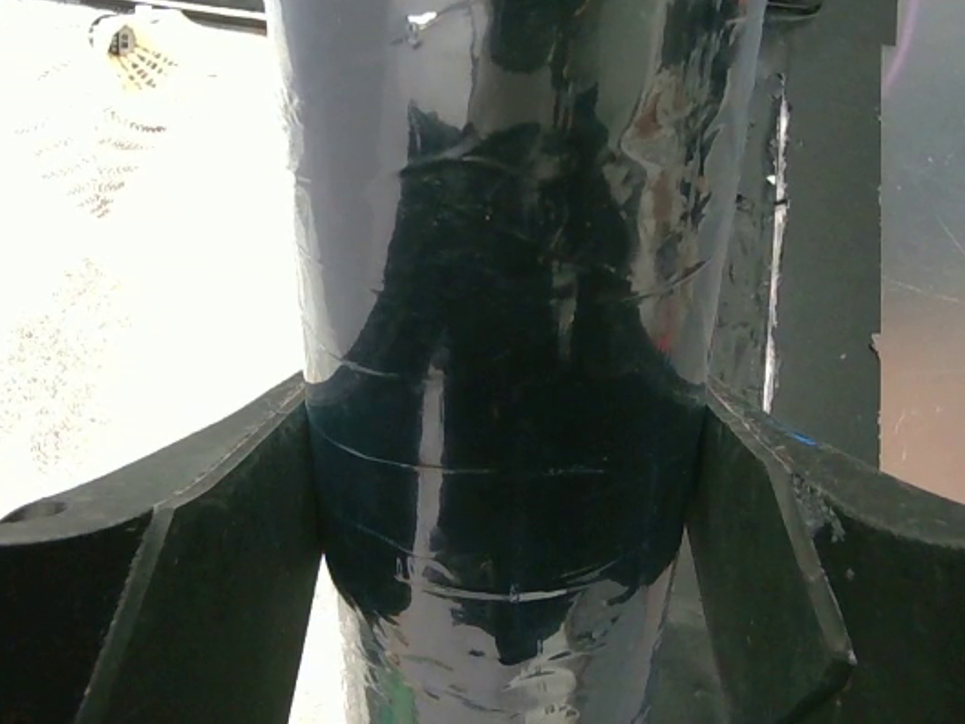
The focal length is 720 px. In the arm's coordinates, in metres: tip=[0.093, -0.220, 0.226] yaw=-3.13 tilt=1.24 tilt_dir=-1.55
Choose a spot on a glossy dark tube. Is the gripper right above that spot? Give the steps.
Glossy dark tube: pixel (516, 30)
Going straight down, the gripper lands at: (509, 378)
Gap right in the image ≈ 0.003 m
Gap up in the image ≈ 0.014 m
Image right, in the arm's axes = (cos(yaw), sin(yaw)) = (cos(-3.13), sin(-3.13)) = (-1.000, -0.012)
Image up, in the arm's axes = (-sin(yaw), cos(yaw)) = (0.012, -1.000)
Move = gap right * image right + gap up * image up = 0.003 * (-1.000, -0.012) + 0.014 * (0.012, -1.000) = (-0.003, -0.014) m
Goal = tip + move = (0.093, -0.220) + (-0.003, -0.014) = (0.090, -0.234) m
Length of the move = sqrt((-0.003)^2 + (-0.014)^2) = 0.014 m
Lined up (within 0.02 m)? 0.014 < 0.02, so yes
